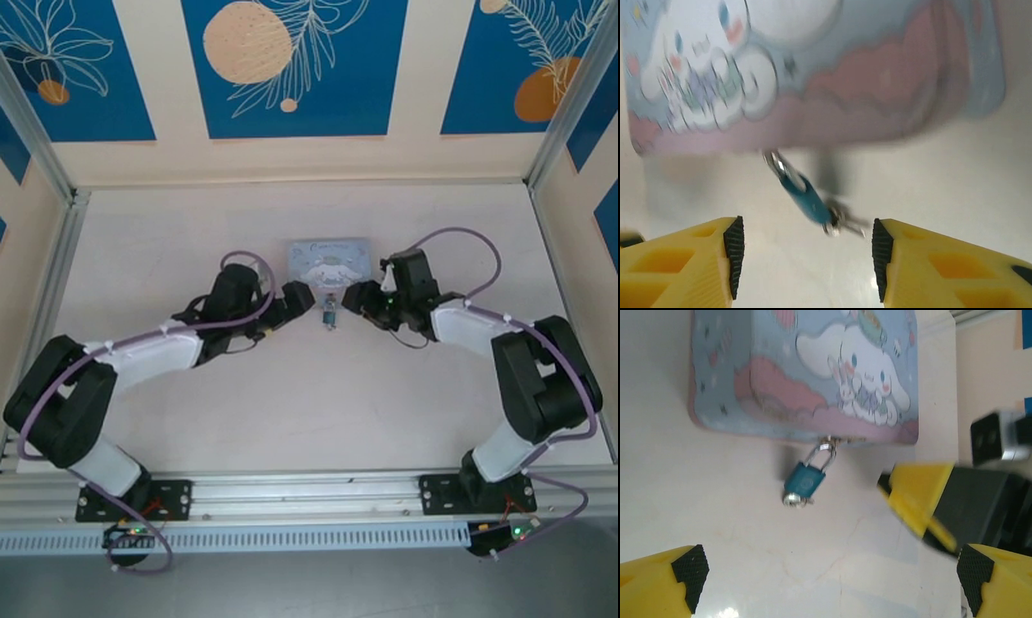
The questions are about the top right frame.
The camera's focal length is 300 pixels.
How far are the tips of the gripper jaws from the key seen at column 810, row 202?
About 0.055 m straight-line.
